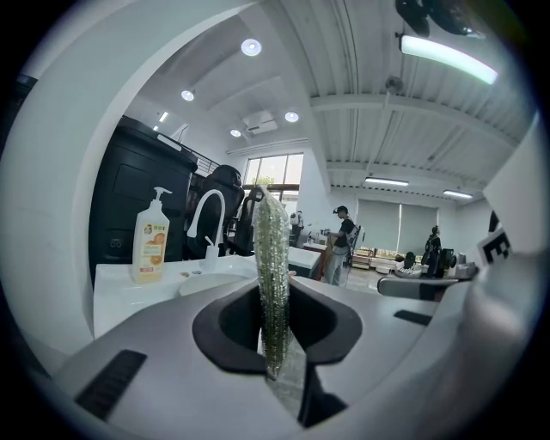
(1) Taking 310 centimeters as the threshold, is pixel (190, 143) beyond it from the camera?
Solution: yes
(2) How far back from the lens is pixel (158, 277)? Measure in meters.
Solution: approximately 0.312 meters
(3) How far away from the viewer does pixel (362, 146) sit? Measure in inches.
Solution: approximately 89.4 inches
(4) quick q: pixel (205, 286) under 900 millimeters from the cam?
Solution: yes
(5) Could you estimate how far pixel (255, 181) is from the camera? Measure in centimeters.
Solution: approximately 639.0 centimeters
